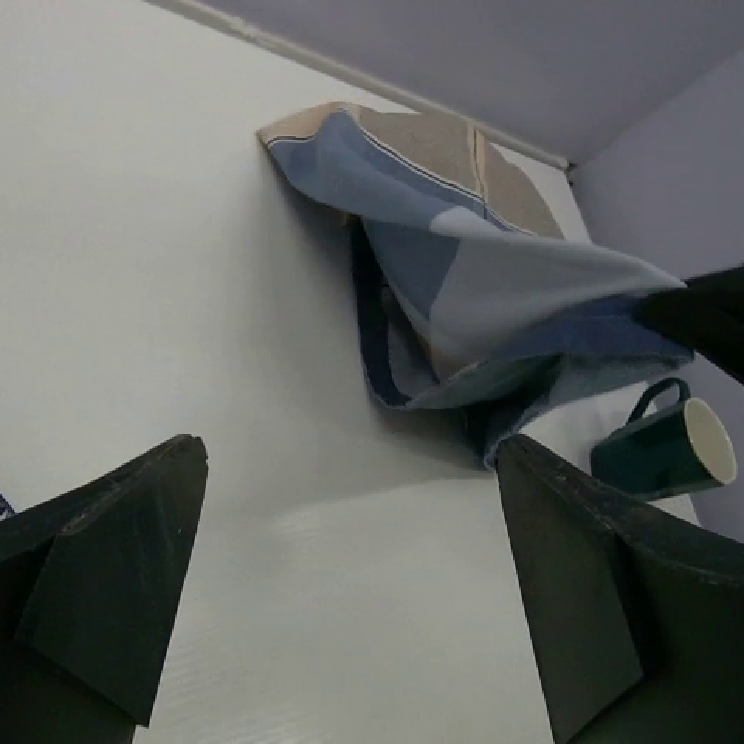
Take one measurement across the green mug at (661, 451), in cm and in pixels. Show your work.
Actual span: about 9.1 cm
Opposite edges: (628, 418), (701, 491)
Span in the image = sqrt((701 - 628)^2 + (491 - 418)^2) = 103 px
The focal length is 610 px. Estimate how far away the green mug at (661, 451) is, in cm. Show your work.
Depth = focal length * actual span / span in the image = 610 * 9.1 / 103 = 53.9 cm
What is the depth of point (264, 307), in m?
0.424
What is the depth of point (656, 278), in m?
0.290
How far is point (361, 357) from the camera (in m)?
0.468
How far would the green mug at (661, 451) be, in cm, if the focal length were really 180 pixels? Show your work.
Depth = focal length * actual span / span in the image = 180 * 9.1 / 103 = 15.9 cm
